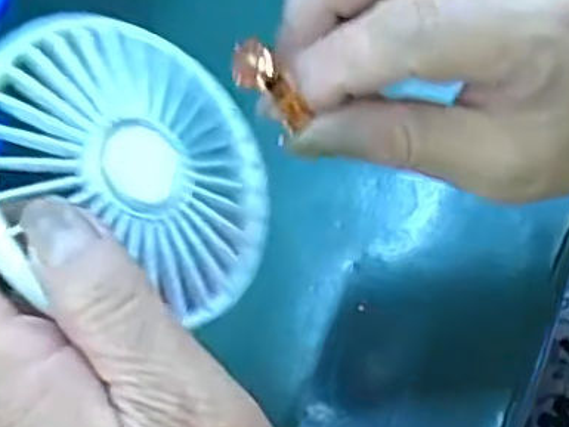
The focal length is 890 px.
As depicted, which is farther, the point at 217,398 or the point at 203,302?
the point at 203,302

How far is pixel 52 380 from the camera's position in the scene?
19.2 centimetres

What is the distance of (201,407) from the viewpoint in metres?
0.194

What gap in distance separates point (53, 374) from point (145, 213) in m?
0.054

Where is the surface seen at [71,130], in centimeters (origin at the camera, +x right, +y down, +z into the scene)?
(-5.4, -2.1, 22.8)

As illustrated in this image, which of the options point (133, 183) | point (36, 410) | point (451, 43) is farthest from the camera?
point (133, 183)

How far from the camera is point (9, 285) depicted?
214mm

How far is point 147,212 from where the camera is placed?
0.763 feet

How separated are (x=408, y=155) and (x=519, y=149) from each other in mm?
30

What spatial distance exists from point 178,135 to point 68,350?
0.076 m

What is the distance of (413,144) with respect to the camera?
0.234m

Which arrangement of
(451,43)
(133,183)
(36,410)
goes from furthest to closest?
1. (133,183)
2. (451,43)
3. (36,410)

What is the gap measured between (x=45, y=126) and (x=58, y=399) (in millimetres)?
71

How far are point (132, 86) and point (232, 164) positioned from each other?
1.47 inches

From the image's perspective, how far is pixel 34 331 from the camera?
200 millimetres

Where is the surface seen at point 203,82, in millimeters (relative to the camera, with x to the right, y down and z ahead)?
(-24, -39, 264)

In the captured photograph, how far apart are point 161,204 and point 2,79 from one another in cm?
5.1

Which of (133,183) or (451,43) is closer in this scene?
(451,43)

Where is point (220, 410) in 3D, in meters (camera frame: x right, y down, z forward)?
(-0.014, 0.043, 0.196)

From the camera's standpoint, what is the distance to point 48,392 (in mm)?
191

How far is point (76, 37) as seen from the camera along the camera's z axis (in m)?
0.238

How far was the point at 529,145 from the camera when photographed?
237 mm
